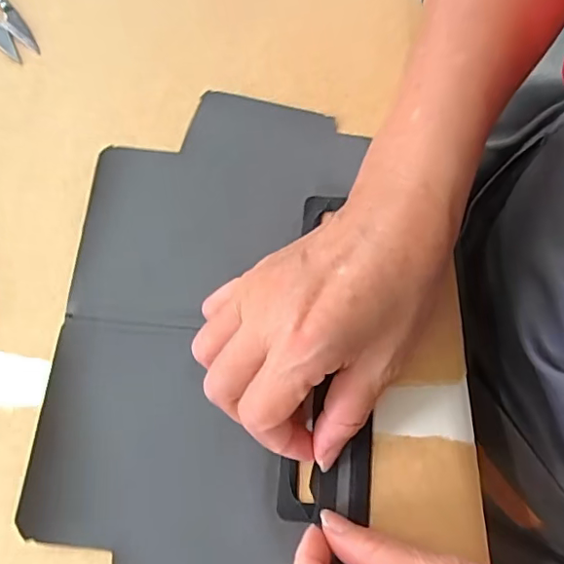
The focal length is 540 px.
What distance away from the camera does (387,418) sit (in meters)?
0.273

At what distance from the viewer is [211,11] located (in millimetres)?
365

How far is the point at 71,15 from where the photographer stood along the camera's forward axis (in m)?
0.365

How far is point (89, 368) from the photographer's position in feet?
0.895

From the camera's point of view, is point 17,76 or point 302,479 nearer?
point 302,479

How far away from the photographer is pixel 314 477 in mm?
259

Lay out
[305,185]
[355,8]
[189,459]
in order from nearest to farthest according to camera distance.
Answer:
[189,459] < [305,185] < [355,8]

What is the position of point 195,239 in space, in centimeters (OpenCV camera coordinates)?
(-5.0, -2.3, 31.2)

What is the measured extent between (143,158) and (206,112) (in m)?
0.048

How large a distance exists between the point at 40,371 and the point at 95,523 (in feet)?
0.271

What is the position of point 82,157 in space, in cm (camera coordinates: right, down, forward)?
(-11.7, -7.1, 32.5)

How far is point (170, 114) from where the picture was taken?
339 millimetres

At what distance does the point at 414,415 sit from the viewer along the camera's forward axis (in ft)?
0.901

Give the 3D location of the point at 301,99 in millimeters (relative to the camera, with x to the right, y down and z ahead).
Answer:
(11, -108, 343)

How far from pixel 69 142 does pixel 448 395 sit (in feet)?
0.852

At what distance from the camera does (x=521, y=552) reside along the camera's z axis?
34.0 centimetres

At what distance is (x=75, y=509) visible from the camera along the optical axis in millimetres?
243

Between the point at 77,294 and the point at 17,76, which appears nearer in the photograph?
the point at 77,294

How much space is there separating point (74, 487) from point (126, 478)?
0.078 ft

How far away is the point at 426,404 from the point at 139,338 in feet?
0.503

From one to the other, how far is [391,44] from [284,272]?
201mm

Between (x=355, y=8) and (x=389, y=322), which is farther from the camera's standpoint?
(x=355, y=8)

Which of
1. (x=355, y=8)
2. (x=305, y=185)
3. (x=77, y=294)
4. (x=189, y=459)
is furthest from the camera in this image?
(x=355, y=8)
